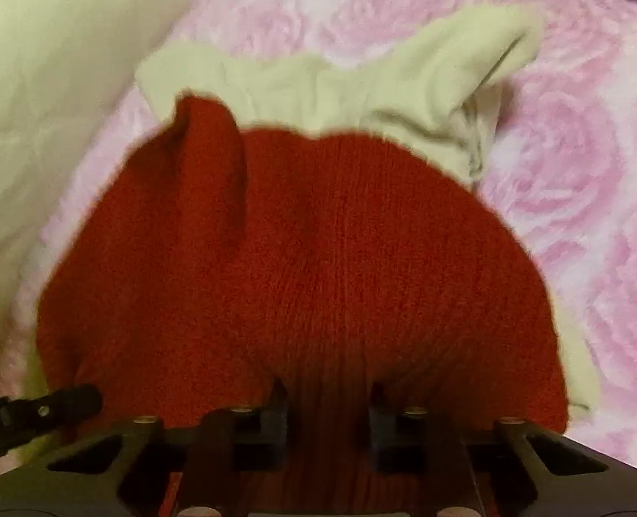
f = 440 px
Prompt: Point 10,87 closer than 0.2 metres to the lens? Yes or no?
Response: no

Prompt: Point 613,62 and point 617,314: which one is nearer to the camera?
Response: point 617,314

Prompt: 0.67 metres — is point 369,15 closer than that to the camera? Yes or no?
Response: yes

Prompt: Point 436,97 or point 626,461: which one is farther away from the camera?
Response: point 436,97

Prompt: Please report the distance between the lens and point 546,258.
Response: 0.227 metres

Prompt: Point 369,15 is how far from point 436,97?
Response: 0.189 metres

